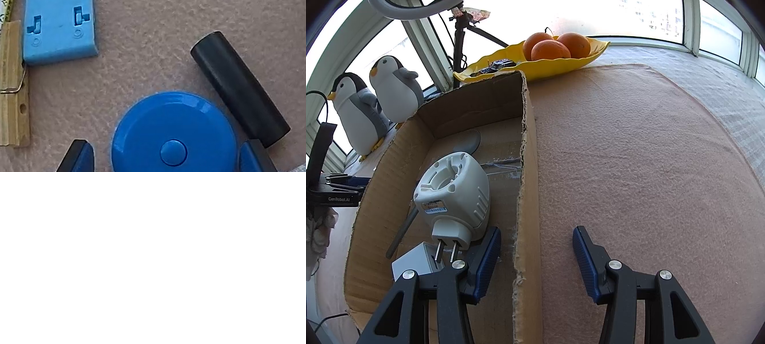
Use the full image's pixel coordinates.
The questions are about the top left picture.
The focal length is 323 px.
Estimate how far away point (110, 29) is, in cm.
15.1
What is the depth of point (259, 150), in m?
0.106
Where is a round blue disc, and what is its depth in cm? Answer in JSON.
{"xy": [174, 154], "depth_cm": 11.9}
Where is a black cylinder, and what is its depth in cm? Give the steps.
Location: (238, 89)
Endpoints: (203, 37), (276, 142)
Apparent span = sqrt((276 - 203)^2 + (142 - 37)^2) = 128 px
Physical span ≈ 5.2 cm
Depth = focal length * physical span / apparent span = 323 * 5.2 / 128 = 13.1 cm
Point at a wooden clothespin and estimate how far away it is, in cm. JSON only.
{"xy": [12, 87], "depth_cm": 13.4}
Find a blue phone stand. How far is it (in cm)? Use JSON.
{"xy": [60, 1], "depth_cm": 15.0}
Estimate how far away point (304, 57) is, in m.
0.140
